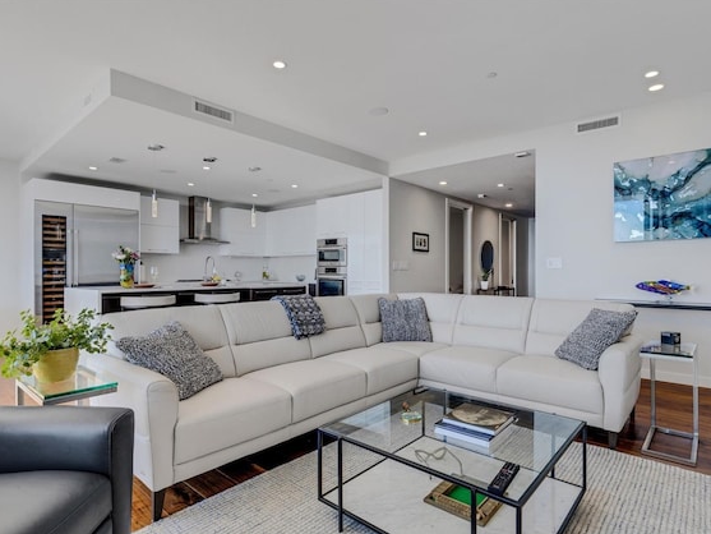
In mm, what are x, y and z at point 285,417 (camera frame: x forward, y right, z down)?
(2222, -389, 835)

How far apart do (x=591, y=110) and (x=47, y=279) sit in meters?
6.72

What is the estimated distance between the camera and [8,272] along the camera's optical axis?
565 cm

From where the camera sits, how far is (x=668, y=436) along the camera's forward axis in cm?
259

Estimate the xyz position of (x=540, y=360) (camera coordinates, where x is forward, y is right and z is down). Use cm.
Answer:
(289, 136, 69)

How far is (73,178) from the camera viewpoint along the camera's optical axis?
18.8ft

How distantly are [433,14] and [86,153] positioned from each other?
4.11 meters

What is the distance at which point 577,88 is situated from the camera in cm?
351

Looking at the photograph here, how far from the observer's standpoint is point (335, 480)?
6.72 feet

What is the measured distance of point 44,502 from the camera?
1.09 m

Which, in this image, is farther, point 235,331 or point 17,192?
point 17,192

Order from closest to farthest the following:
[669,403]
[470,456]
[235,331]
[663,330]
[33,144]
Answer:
[470,456], [235,331], [669,403], [663,330], [33,144]

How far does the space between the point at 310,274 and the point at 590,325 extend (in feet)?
18.4

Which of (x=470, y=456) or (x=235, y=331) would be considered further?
(x=235, y=331)

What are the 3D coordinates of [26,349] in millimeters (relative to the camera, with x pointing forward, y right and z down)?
(1648, -1337, 335)

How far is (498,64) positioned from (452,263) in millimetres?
4424

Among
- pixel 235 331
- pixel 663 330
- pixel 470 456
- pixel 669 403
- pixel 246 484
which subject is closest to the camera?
pixel 470 456

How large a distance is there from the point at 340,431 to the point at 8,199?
6.37m

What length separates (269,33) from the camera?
2680mm

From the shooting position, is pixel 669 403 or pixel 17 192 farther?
pixel 17 192

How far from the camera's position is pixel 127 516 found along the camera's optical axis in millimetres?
1341

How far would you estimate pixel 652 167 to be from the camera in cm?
383

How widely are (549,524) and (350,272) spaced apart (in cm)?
491
